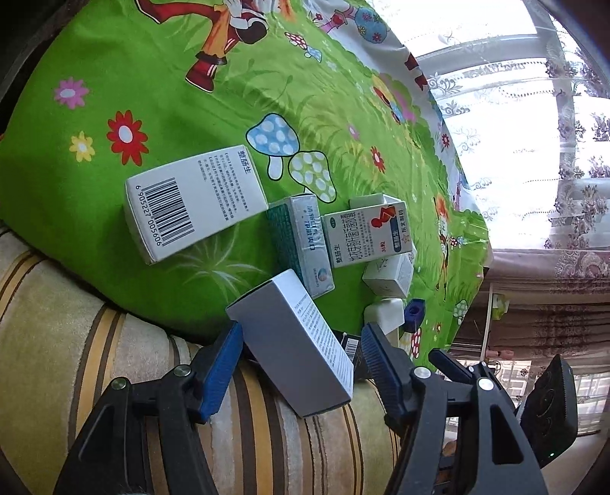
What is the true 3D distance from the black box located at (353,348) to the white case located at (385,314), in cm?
Close to 8.3cm.

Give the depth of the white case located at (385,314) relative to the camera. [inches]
About 9.3in.

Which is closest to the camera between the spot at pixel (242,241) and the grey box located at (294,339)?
That would be the grey box located at (294,339).

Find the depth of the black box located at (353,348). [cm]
That's 17.0cm.

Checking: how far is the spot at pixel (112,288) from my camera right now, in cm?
Roughly 9.7cm from the viewpoint.

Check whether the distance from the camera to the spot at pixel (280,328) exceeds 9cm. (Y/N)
Y

